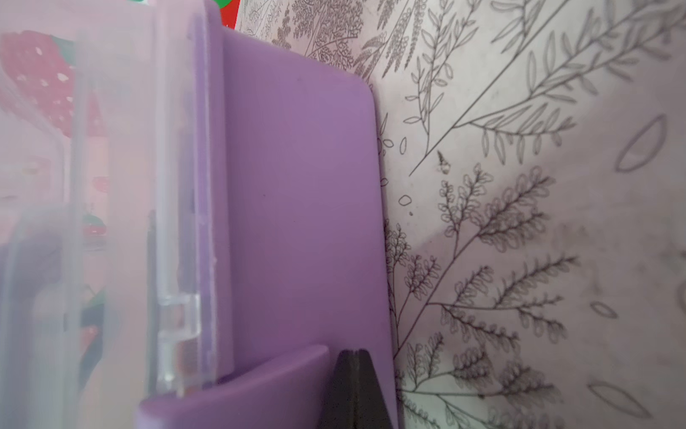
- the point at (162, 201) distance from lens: 7.5 centimetres
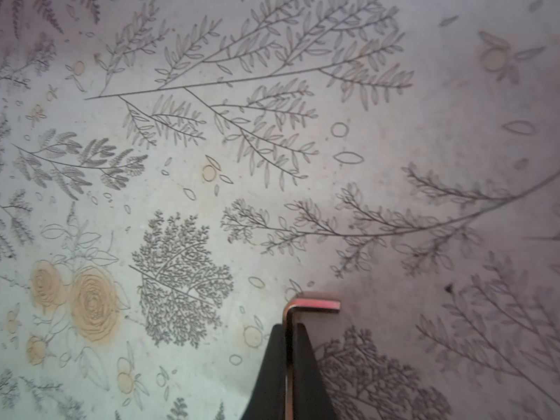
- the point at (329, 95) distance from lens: 9.4 centimetres
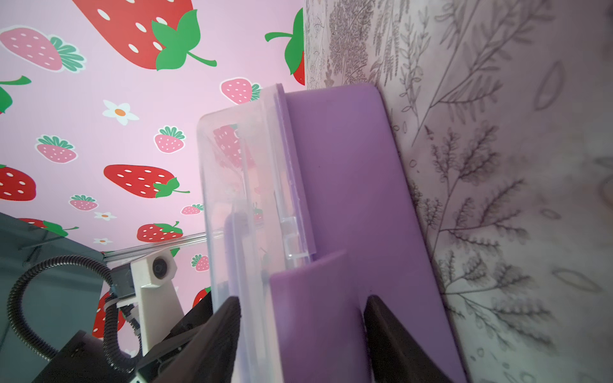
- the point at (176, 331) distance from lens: 20.4 centimetres
